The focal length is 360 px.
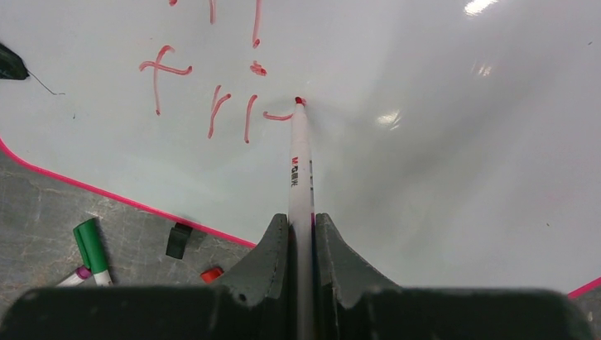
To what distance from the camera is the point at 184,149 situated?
0.223 m

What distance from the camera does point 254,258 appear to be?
9.5cm

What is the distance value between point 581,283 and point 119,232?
0.340m

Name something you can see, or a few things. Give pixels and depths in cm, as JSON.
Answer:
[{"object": "centre-frame whiteboard", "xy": [472, 170], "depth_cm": 19.3}, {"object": "red marker", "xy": [299, 166], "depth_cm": 15.0}]

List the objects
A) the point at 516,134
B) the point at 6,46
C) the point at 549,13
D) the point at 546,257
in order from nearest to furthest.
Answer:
the point at 549,13
the point at 516,134
the point at 6,46
the point at 546,257

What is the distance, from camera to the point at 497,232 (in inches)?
8.61

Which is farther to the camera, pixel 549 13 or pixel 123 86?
pixel 123 86

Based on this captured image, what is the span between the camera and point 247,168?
0.223 m

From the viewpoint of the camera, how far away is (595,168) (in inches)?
7.05

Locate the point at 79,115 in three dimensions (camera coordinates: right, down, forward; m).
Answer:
(-0.135, -0.033, 0.219)

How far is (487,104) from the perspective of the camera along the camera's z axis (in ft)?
0.550

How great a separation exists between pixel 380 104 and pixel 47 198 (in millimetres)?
262

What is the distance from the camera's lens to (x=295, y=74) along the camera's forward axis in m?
0.176

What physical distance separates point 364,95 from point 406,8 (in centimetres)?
4.4

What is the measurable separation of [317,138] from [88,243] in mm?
201

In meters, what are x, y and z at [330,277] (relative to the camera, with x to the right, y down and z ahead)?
(0.007, 0.024, 0.080)

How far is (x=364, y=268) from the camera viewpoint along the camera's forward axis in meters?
0.087

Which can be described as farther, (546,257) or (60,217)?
(60,217)
